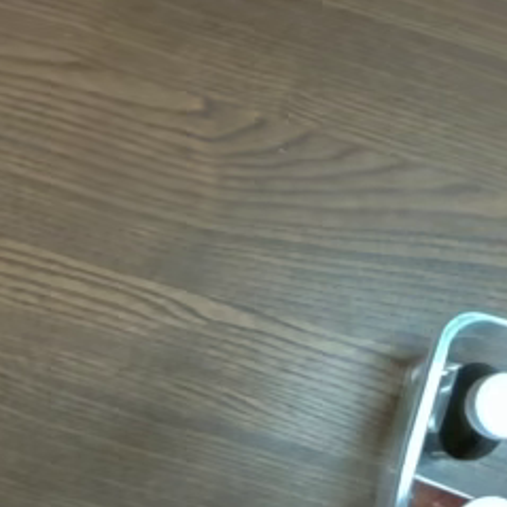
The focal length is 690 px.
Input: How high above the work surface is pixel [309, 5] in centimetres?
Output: about 0.0 cm
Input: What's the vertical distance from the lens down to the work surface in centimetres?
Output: about 41.9 cm
